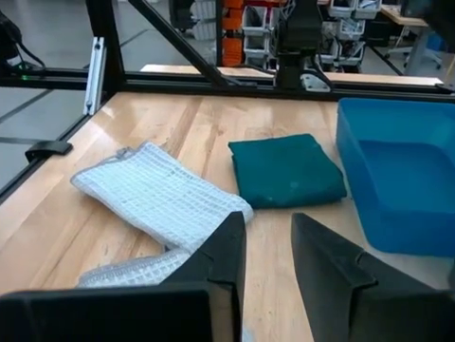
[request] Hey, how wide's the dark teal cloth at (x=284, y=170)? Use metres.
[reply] It's about 0.129 metres across.
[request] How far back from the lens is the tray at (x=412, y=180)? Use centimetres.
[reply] I'd say 41.9 centimetres.
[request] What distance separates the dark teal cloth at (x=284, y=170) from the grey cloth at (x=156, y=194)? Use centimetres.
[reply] Roughly 15.9 centimetres.
